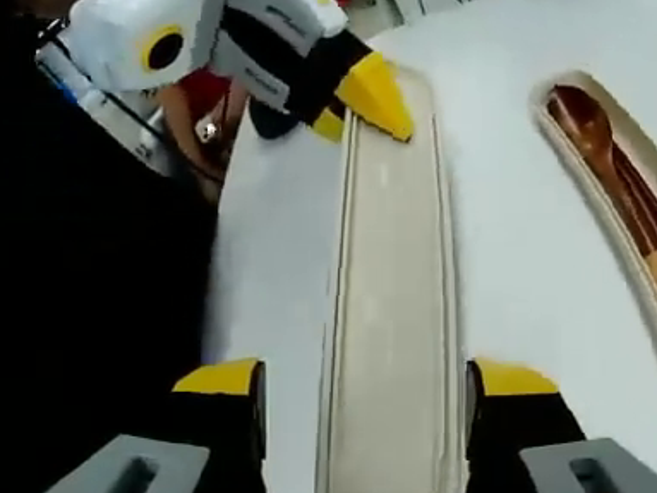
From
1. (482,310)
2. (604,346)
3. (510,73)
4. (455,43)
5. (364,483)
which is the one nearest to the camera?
(364,483)

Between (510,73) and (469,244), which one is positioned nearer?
(469,244)

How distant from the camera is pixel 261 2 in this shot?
142 mm

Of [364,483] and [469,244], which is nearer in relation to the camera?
[364,483]

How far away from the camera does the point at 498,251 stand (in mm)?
188

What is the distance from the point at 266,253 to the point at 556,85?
0.814 feet

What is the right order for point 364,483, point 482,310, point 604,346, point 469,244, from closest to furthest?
point 364,483 < point 604,346 < point 482,310 < point 469,244

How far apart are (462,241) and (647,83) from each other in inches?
7.90

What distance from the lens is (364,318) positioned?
12.2 centimetres

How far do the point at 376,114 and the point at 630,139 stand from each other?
15.7cm

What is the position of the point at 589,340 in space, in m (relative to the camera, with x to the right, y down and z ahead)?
(0.124, 0.050, 0.138)

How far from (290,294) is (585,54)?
30.9 centimetres

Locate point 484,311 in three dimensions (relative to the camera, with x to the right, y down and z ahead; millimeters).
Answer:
(81, 36, 177)

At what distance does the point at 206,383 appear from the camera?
0.307 feet

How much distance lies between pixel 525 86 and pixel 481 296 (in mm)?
175

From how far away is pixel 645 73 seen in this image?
17.6 cm

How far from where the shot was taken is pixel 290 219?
287mm

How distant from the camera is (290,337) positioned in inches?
9.03

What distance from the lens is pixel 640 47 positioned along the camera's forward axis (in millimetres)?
186

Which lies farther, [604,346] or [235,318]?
[235,318]

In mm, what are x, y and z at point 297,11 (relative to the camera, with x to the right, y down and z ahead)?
(-17, -109, 144)

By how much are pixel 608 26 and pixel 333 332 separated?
0.356 meters

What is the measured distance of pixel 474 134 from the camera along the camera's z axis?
0.237 metres
